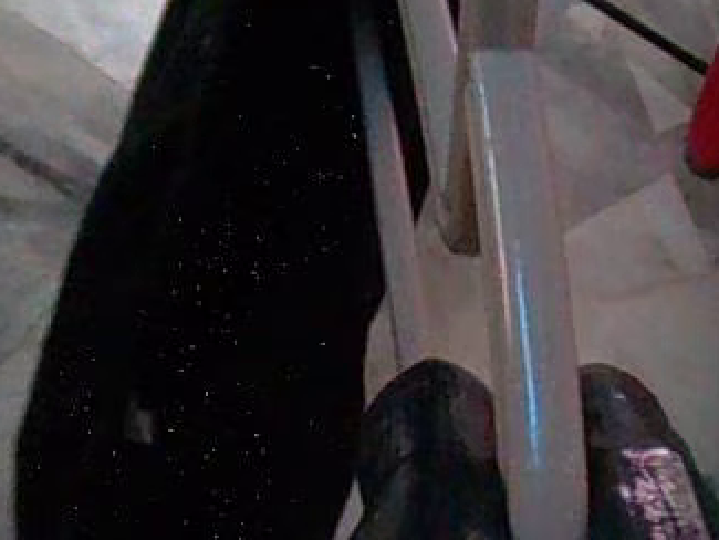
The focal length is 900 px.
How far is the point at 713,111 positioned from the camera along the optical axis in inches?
34.05

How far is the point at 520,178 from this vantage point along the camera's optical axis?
0.080 meters

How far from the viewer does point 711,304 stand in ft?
3.363

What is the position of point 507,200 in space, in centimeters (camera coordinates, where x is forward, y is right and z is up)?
(7.9, 1.3, 0.6)

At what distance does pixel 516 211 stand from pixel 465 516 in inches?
1.11

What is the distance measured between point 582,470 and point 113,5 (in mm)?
1092

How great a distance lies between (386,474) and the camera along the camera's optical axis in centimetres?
7.1

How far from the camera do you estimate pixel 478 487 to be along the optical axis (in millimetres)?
67

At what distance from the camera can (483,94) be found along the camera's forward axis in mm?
85

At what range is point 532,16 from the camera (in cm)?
8.7

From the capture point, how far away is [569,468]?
6.8cm

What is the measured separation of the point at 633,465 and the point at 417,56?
0.226 feet

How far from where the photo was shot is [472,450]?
7.1 centimetres

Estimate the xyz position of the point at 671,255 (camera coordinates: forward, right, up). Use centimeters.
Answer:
(105.9, 37.8, 1.7)

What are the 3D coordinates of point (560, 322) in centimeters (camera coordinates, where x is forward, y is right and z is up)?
(7.5, 1.7, -0.4)
